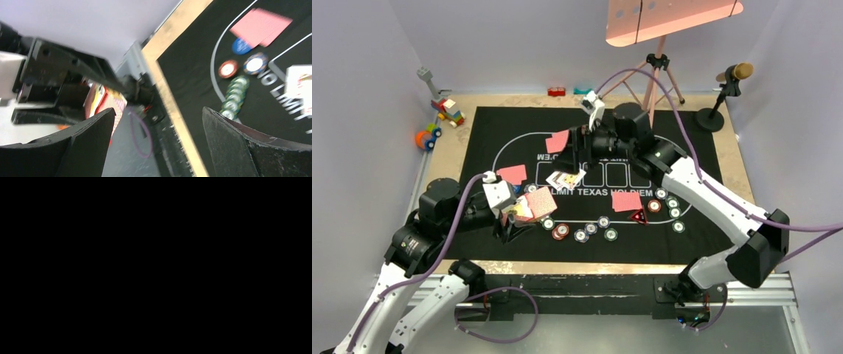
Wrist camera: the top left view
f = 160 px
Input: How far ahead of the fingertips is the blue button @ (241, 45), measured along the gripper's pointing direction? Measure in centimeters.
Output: around 26.3 cm
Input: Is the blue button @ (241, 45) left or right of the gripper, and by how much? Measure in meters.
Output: right by 0.204 m
